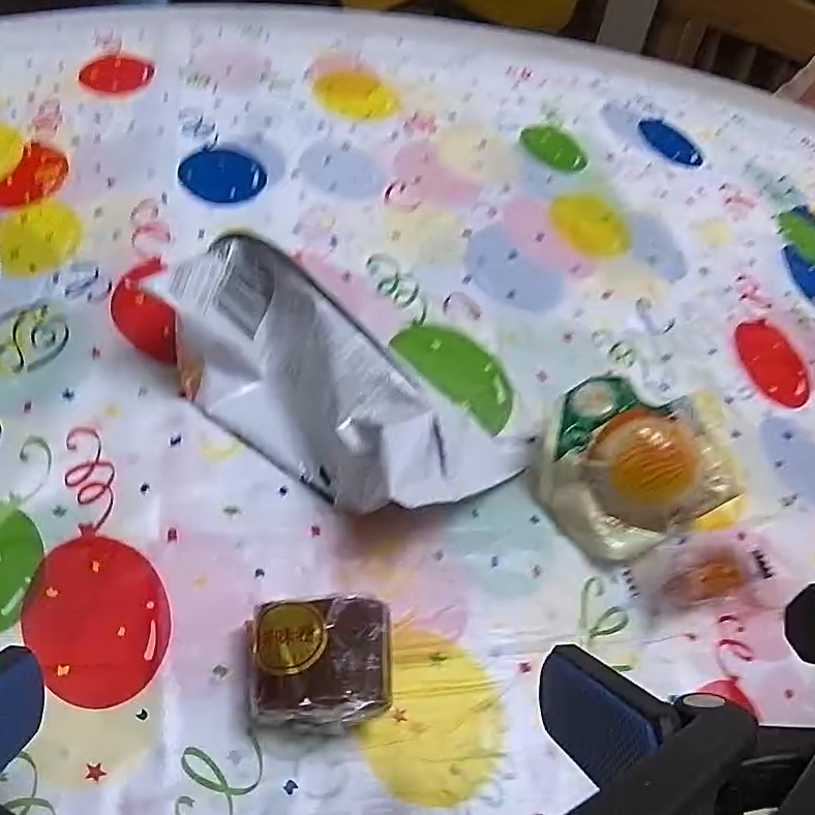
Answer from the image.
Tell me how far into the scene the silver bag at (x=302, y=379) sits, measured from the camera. Its depth is about 24.0 cm.
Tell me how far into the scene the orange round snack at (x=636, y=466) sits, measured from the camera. Its depth is about 22.3 cm.
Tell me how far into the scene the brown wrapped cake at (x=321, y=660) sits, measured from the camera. Its depth is about 18.4 cm.
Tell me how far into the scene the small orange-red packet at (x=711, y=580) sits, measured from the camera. Its depth is about 22.9 cm.
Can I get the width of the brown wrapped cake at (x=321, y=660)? 3.7 cm wide.
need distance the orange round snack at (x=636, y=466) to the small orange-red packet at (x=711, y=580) About 5.0 cm, straight-line.
